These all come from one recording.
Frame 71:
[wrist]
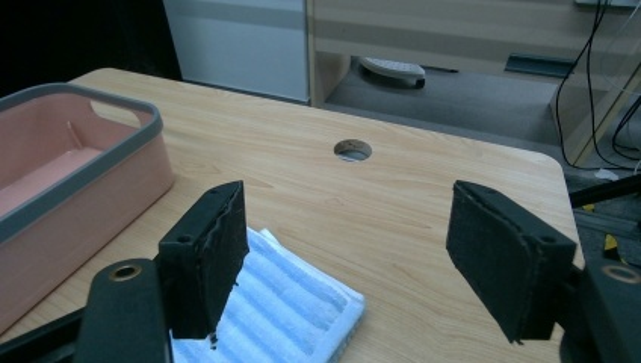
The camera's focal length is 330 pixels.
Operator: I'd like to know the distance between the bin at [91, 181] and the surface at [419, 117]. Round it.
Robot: about 1.5 metres
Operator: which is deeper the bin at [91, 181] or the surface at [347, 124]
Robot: the surface at [347, 124]
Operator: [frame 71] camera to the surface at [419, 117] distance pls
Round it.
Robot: about 1.6 metres
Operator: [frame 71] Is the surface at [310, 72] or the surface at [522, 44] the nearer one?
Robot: the surface at [522, 44]
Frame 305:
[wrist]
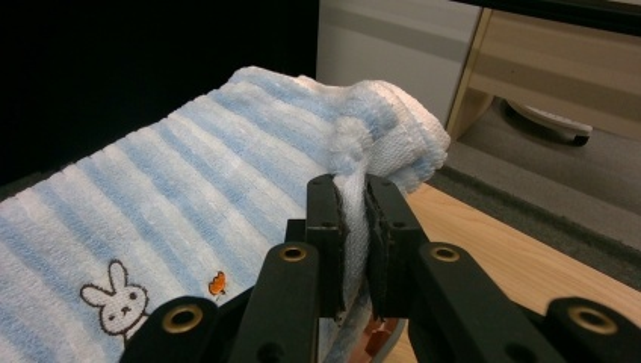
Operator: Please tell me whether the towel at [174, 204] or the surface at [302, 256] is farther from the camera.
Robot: the towel at [174, 204]
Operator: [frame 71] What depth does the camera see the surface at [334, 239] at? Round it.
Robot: about 0.3 metres
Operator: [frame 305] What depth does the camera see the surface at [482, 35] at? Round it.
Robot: about 1.1 metres
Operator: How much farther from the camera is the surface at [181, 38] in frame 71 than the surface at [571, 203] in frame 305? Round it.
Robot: 0.4 metres
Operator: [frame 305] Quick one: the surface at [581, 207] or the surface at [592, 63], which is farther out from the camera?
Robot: the surface at [581, 207]
